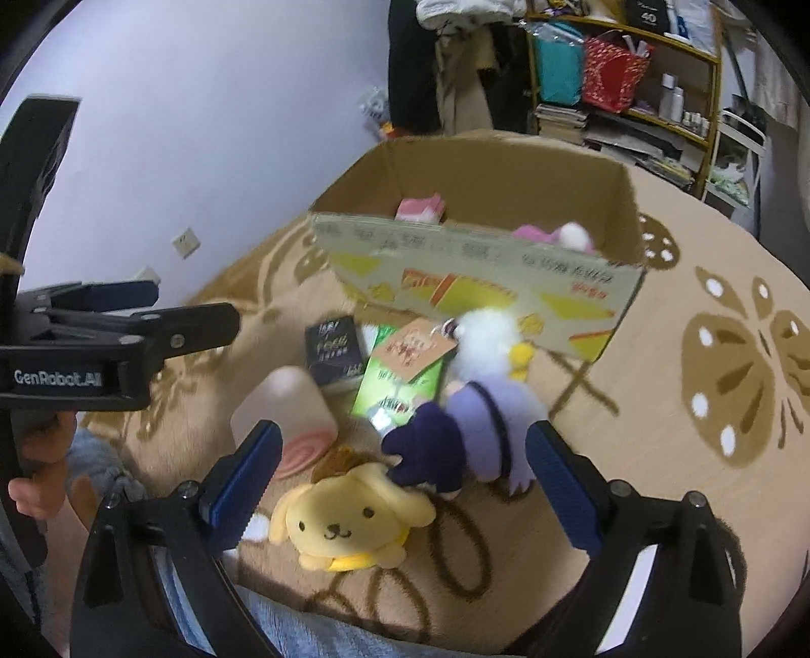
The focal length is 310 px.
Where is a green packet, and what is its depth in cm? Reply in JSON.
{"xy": [383, 389], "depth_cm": 20.9}
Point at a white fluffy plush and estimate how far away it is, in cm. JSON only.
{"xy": [487, 334], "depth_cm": 20.1}
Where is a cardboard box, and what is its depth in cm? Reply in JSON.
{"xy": [569, 300], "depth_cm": 17.6}
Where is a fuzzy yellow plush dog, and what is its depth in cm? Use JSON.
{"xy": [355, 519], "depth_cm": 15.3}
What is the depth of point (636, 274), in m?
0.133
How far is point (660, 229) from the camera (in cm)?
27.8
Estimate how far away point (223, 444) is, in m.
0.235
